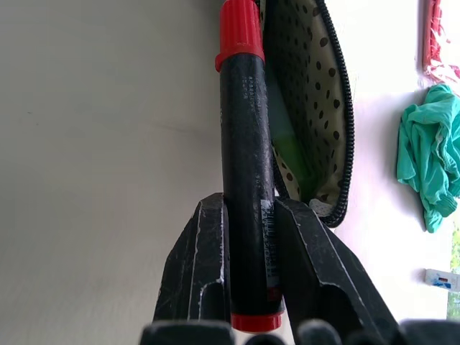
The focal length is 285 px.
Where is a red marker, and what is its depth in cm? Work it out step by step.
Pixel: (244, 144)
Edge pixels: (222, 167), (272, 164)
Span in pixels = √((272 − 222)² + (167 − 164)²) = 50 px
Actual span ≈ 1.7 cm
Distance = focal length × actual span / span in pixels = 285 × 1.7 / 50 = 9.7 cm
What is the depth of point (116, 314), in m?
0.13
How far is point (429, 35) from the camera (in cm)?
41.7
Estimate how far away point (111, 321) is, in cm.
13.2
